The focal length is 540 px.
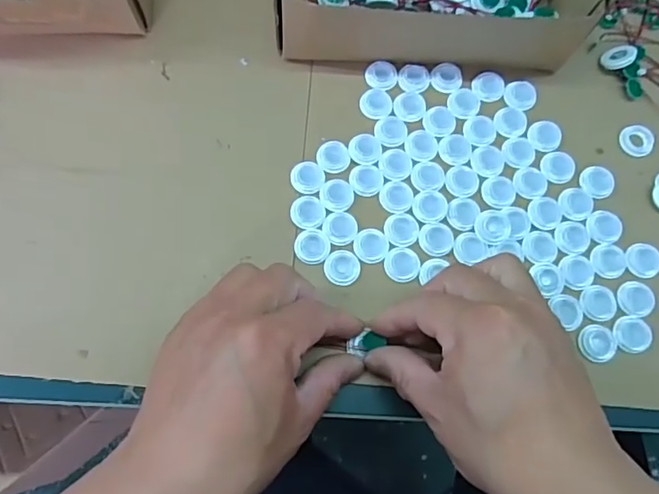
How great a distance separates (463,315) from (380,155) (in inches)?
5.81

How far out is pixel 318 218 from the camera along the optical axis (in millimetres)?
356

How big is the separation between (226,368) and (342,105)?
0.694 feet

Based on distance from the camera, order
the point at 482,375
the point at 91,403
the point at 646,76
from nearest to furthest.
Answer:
the point at 482,375, the point at 91,403, the point at 646,76

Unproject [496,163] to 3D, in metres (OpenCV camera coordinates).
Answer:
(0.114, -0.057, 0.375)

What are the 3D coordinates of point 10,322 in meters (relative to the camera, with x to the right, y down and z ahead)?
(-0.197, 0.046, 0.328)

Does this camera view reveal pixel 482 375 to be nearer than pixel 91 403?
Yes

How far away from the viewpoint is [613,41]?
1.325 feet

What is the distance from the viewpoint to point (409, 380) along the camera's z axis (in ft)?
0.970

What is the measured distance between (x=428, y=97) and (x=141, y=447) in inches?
11.40

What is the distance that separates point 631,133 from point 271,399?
313 millimetres

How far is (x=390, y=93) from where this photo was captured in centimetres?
38.7

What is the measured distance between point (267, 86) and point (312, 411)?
23.2 cm

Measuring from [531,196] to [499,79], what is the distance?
0.090 meters

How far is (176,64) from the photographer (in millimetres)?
387

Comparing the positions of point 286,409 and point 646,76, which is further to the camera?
point 646,76

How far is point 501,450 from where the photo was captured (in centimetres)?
24.5

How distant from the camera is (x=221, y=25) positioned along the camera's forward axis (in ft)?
1.311

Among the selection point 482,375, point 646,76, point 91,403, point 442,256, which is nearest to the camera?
point 482,375

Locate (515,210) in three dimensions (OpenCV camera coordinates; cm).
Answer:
(12.3, -2.4, 36.3)

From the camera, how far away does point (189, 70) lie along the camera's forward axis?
0.387 m

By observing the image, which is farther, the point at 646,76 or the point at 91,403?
the point at 646,76

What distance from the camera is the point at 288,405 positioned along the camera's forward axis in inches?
10.48
